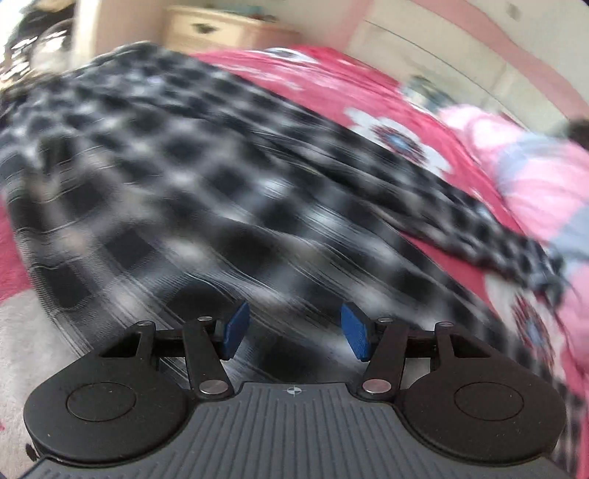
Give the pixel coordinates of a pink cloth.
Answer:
[533, 172]

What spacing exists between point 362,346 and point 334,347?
64 mm

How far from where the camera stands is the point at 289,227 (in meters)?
0.214

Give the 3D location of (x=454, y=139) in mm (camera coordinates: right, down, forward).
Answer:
(460, -297, 666)

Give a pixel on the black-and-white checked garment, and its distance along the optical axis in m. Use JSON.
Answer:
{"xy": [176, 177], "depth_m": 0.211}

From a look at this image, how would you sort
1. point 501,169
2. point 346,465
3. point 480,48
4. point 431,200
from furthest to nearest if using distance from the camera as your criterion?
point 480,48
point 501,169
point 431,200
point 346,465

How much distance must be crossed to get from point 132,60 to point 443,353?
49.0cm

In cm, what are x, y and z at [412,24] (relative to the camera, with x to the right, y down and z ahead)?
(47.3, -88.7, 78.3)

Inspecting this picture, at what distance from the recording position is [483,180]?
546mm

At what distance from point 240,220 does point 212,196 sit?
0.108ft

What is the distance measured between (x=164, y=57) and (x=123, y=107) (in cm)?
16.8

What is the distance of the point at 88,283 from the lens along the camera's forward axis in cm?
12.9

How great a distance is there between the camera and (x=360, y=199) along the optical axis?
26.9 cm

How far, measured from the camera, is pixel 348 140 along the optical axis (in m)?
0.364

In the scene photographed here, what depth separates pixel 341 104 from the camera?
50.7 cm

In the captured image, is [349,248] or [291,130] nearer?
[349,248]

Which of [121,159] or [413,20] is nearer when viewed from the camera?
[121,159]

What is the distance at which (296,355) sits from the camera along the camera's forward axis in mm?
149

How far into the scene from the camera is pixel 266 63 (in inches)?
20.95
